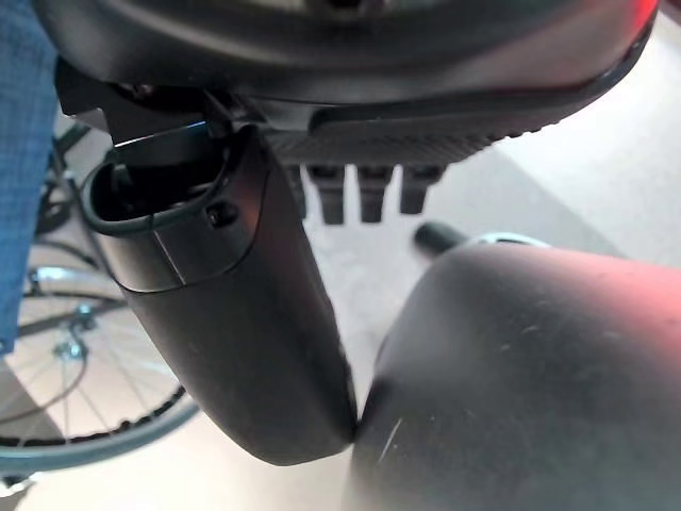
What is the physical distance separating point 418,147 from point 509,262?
0.033 metres

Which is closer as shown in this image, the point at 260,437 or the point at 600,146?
the point at 260,437

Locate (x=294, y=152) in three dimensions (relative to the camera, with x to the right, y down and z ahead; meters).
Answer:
(-0.011, -0.027, 0.076)

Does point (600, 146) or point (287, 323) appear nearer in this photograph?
point (287, 323)

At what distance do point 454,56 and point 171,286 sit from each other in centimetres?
5.5

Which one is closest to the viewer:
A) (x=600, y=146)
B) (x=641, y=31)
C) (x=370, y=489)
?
(x=641, y=31)

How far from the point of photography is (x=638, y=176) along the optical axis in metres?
0.533

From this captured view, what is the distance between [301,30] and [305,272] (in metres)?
0.039

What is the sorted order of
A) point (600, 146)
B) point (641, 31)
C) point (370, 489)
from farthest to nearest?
point (600, 146)
point (370, 489)
point (641, 31)

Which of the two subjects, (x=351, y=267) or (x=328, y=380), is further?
(x=351, y=267)

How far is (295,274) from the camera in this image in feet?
0.205

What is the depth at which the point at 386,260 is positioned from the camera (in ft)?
1.927

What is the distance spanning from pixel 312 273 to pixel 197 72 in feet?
0.127

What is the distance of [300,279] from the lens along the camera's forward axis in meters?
0.064

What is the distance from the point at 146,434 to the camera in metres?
0.439

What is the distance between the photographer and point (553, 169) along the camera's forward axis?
0.561m

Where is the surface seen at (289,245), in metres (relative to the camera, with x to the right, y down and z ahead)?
(-0.009, -0.004, 0.061)

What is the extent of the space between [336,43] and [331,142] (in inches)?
1.03

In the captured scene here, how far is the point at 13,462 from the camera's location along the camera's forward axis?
0.346m

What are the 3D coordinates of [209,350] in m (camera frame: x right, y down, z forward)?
(-0.025, 0.016, 0.063)

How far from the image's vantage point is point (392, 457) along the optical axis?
63 mm

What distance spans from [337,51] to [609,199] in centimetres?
68.6

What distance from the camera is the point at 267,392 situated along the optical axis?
0.070m
